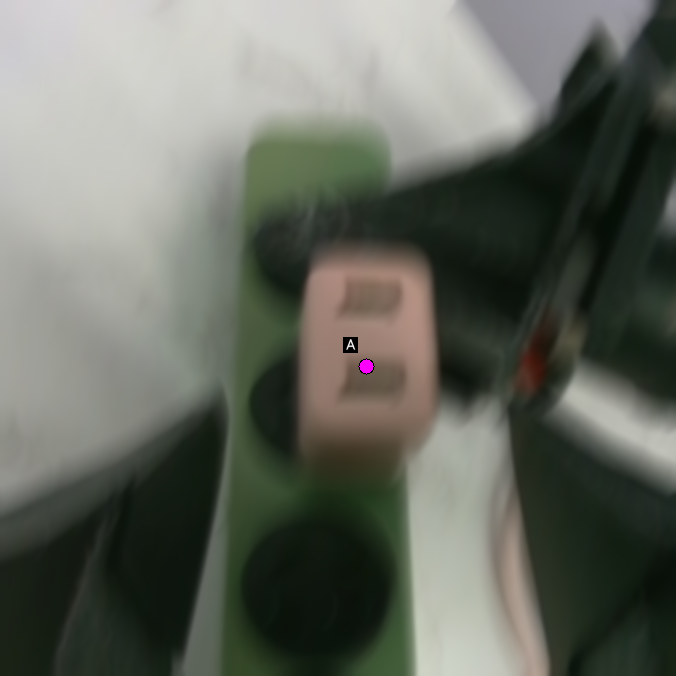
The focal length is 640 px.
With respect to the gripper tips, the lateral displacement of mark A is 0.1 cm right.
